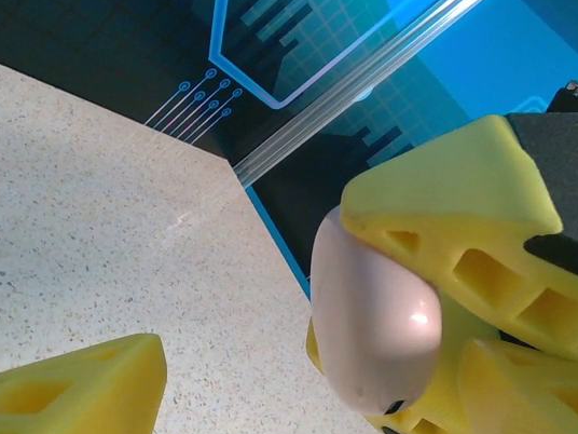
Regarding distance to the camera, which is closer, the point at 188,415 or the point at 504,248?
the point at 504,248

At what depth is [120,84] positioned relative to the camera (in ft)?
1.787

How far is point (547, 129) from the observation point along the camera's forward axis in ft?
0.277

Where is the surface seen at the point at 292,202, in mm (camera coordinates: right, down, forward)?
(8, -30, 842)

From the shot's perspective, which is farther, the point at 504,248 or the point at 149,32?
the point at 149,32

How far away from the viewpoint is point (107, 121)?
1.795ft

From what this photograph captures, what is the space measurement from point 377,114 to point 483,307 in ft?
2.475

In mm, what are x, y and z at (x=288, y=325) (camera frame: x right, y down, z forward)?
(0, 155, 610)

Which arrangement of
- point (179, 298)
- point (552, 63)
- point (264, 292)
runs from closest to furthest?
point (179, 298), point (264, 292), point (552, 63)

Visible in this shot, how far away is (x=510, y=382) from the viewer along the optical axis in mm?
68

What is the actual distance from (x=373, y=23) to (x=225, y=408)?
62.5 centimetres

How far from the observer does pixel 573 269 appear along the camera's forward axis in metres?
0.063

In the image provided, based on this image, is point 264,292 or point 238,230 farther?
point 238,230

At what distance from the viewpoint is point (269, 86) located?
2.317 feet

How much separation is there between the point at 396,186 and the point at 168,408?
0.331 m

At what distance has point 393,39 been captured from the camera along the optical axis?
0.758 meters

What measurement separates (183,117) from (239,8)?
195 mm

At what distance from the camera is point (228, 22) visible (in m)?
0.548

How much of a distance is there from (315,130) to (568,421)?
79.8cm

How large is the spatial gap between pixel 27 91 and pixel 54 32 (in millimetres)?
68

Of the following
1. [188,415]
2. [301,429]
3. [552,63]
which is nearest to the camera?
[188,415]

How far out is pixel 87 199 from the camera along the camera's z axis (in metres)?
0.423

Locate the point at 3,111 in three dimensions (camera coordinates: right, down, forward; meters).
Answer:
(-0.270, -0.100, 0.401)
